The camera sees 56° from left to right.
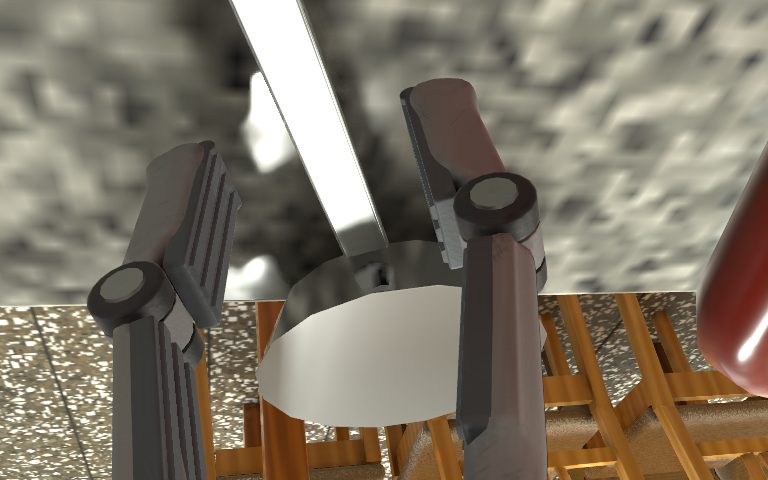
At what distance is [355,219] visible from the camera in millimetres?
176

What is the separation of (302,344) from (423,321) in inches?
1.27

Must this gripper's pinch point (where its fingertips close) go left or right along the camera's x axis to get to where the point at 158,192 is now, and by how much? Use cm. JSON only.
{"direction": "left", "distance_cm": 2.8}

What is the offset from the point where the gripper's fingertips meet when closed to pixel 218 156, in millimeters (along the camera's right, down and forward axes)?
(-19, -7, 8)

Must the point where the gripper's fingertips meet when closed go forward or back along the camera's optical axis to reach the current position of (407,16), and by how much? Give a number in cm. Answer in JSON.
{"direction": "forward", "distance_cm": 2.1}

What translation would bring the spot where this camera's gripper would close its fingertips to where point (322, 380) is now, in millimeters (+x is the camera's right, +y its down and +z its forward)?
(-6, 49, 80)

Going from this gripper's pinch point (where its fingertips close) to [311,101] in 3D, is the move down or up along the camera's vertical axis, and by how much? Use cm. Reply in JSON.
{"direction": "up", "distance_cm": 1.9}

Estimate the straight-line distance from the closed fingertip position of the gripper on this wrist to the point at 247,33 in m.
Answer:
0.031

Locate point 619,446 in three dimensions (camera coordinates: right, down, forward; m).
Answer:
(0.459, 0.403, 1.421)

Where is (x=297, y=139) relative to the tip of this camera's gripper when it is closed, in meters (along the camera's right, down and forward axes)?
(-0.006, -0.013, 0.023)

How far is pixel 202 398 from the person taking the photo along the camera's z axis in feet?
5.371

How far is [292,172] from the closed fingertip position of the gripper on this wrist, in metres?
0.055

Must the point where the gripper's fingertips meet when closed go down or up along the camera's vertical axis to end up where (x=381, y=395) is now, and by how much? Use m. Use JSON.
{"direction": "down", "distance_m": 0.056}

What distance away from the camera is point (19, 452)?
2.297 meters

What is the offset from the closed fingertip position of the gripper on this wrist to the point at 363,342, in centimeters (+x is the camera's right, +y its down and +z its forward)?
(0.6, 3.6, 6.6)

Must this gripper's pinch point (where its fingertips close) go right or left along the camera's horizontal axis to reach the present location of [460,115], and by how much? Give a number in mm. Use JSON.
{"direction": "right", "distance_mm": 24}

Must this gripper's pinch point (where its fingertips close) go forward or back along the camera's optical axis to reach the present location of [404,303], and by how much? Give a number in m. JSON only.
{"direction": "forward", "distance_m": 0.053}

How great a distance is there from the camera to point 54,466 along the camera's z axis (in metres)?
2.421

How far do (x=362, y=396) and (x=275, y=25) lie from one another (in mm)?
127
